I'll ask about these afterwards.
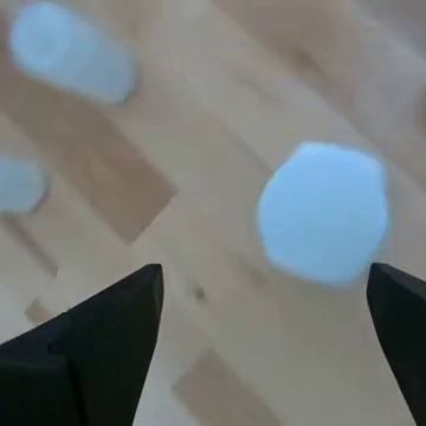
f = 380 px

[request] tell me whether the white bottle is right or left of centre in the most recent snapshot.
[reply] left
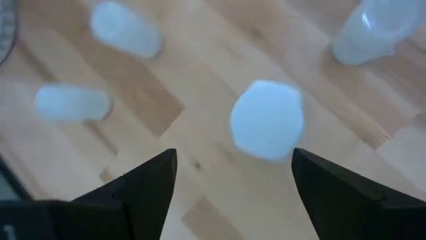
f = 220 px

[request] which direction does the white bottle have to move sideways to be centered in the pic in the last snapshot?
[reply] right
